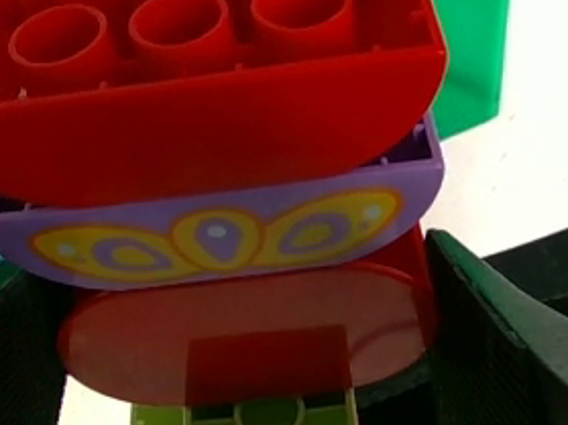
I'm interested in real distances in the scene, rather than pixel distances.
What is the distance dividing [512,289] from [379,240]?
0.063 ft

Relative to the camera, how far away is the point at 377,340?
130 millimetres

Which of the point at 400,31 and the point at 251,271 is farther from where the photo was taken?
the point at 251,271

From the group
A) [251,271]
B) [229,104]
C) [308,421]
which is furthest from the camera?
[308,421]

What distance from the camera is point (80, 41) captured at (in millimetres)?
97

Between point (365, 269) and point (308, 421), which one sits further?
point (308, 421)

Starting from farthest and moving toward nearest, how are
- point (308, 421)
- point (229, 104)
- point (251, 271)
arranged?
point (308, 421) > point (251, 271) > point (229, 104)

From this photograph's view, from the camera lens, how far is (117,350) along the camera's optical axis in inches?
5.05

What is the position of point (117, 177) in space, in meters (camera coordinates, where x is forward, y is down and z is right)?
(0.095, -0.004, -0.020)

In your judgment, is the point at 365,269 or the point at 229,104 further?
the point at 365,269

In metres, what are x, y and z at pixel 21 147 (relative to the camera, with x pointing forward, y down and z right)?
(0.090, -0.007, -0.030)

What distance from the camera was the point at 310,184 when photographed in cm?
9.9

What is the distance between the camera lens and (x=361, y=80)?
8.5cm

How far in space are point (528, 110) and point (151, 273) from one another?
1.967ft

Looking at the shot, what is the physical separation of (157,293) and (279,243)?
0.021 meters

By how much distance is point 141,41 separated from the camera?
8.8 cm

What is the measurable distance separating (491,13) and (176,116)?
1.314ft

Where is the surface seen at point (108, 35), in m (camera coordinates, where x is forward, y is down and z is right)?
(0.092, -0.021, -0.021)

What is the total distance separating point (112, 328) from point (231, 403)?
3.1 centimetres

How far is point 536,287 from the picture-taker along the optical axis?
0.202 m

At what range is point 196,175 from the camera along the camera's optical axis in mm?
95

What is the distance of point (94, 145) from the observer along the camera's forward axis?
0.090 meters
